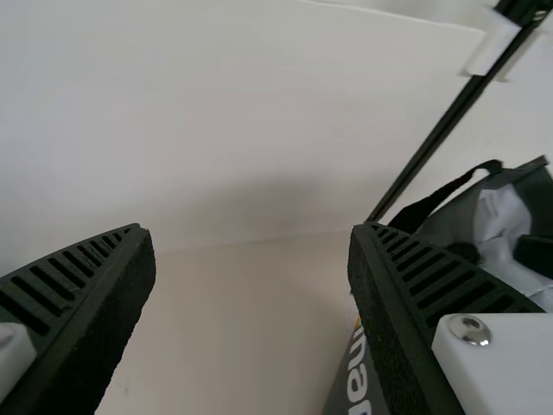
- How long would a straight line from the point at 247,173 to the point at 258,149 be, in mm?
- around 48 mm
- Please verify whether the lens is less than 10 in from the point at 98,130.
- no
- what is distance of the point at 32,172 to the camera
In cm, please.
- around 36.9 cm
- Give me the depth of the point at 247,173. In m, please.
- around 0.478 m
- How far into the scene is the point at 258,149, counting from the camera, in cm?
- around 44.4 cm
